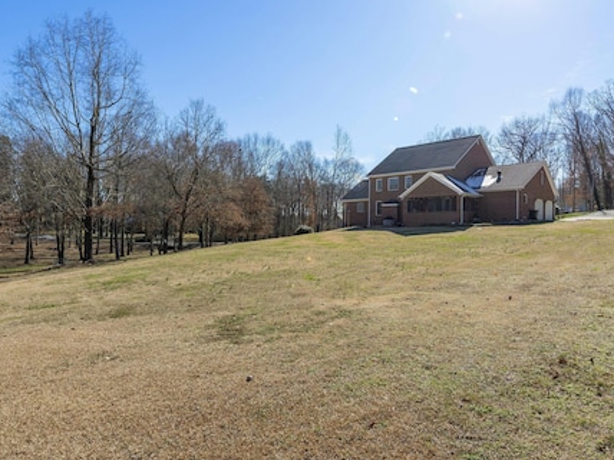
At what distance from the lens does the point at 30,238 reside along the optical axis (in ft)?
117

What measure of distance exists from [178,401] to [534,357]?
4.02 metres

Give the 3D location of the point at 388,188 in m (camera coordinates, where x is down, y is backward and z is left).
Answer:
(-3.80, -37.86, -7.49)

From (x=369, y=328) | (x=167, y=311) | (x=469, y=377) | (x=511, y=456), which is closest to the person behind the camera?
(x=511, y=456)

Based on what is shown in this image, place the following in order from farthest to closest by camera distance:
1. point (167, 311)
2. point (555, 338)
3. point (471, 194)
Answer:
point (471, 194) → point (167, 311) → point (555, 338)

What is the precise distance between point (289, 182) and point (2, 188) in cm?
3026

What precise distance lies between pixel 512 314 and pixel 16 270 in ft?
107

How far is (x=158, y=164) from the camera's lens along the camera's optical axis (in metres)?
32.7

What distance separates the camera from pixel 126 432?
3698mm

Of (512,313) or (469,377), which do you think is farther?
(512,313)

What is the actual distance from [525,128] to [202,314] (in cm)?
5705

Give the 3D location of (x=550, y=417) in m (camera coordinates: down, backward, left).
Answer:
(1.61, -3.46, -2.08)

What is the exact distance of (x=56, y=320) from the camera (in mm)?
8702

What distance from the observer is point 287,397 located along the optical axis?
419 cm

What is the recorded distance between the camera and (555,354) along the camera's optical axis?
482cm

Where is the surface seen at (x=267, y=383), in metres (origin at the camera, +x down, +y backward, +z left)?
(1.70, -4.59, 0.43)

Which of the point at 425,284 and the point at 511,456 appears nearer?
the point at 511,456

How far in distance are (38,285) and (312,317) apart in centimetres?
1161

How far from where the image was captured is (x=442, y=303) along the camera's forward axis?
311 inches

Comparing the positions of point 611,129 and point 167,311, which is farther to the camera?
point 611,129

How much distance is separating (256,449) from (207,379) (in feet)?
5.53

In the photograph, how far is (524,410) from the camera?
3.60m

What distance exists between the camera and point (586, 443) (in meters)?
3.06
